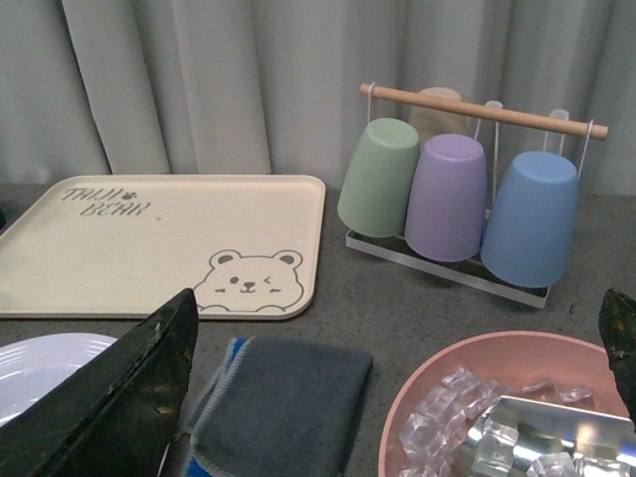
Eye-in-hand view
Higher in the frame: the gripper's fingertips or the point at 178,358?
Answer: In the frame, the gripper's fingertips appear higher than the point at 178,358.
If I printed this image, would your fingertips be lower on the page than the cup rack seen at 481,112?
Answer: Yes.
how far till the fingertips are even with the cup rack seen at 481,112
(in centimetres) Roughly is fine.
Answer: Measured along the approach axis, the fingertips are short of the cup rack seen at 481,112 by 40 centimetres.
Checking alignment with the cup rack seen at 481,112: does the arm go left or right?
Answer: In this image, the cup rack seen at 481,112 sits on the gripper's right.
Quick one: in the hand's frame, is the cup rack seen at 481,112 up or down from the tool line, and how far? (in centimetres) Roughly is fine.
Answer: The up/down offset of the cup rack seen at 481,112 from the tool axis, in gripper coordinates, is 11 centimetres down.
